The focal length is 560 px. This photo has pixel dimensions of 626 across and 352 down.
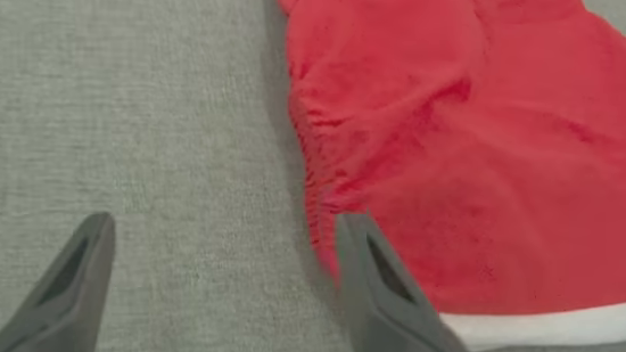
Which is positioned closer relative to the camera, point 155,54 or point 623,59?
point 155,54

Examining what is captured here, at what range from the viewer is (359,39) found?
21.4cm

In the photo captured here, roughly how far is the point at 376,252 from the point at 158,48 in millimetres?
151

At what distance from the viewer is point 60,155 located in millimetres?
175

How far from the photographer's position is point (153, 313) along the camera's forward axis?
0.169 metres

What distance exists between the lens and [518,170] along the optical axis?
0.222 meters

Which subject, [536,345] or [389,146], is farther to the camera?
[536,345]

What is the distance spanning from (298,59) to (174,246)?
81 millimetres

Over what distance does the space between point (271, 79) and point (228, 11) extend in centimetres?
3.9

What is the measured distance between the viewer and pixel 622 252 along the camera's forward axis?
0.248 m

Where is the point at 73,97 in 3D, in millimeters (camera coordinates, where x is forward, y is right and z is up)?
(187, -86, 28)

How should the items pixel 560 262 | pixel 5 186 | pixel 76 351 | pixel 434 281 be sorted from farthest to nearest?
pixel 560 262
pixel 434 281
pixel 5 186
pixel 76 351

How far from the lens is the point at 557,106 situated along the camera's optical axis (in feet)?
0.902

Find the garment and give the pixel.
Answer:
(495, 120)

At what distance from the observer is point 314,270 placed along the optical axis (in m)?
0.197

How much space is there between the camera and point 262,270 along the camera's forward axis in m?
0.189

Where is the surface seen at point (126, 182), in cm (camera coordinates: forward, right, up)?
(18.1, -6.3, -0.2)

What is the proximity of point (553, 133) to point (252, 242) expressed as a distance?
0.152 metres
